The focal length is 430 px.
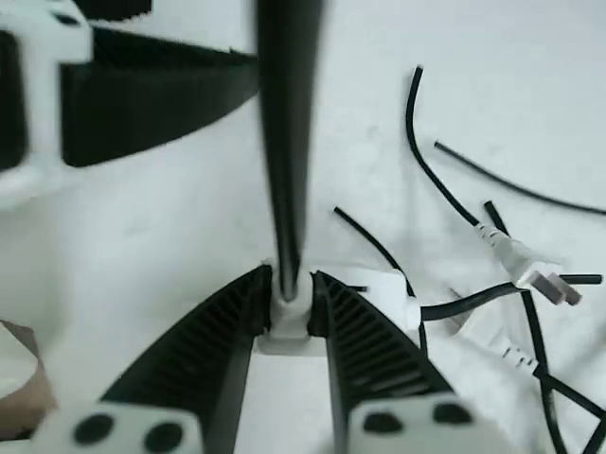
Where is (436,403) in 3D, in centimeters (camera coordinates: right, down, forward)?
(2.5, 3.3, 7.8)

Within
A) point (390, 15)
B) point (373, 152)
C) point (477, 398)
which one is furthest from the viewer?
point (390, 15)

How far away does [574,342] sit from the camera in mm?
222

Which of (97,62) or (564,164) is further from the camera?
(564,164)

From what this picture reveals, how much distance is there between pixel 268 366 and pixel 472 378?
0.100 meters

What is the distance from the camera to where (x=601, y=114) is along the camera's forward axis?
290 mm

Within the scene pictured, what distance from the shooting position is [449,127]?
0.906 feet

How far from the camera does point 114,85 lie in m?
0.096

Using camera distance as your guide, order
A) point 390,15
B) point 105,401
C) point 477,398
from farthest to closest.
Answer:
point 390,15, point 477,398, point 105,401

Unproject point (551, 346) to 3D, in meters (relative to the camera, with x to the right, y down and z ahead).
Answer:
(0.130, 0.065, 0.221)

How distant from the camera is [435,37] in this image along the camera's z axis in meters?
0.310

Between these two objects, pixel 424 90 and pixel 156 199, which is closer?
pixel 156 199

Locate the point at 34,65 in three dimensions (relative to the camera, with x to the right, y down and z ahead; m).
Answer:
(-0.052, -0.031, 0.086)

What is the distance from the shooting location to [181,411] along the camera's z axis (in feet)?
0.255

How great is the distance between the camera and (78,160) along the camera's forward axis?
0.103 meters

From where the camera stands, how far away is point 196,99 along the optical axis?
0.113 m

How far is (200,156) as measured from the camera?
0.252 metres

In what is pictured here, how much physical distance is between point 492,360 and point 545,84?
19.7 cm

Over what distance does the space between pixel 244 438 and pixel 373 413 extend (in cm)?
14.0

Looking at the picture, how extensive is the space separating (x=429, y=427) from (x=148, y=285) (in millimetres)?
174

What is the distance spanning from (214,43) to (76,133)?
221mm

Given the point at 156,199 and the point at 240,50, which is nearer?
the point at 156,199

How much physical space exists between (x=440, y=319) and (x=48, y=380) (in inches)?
7.23
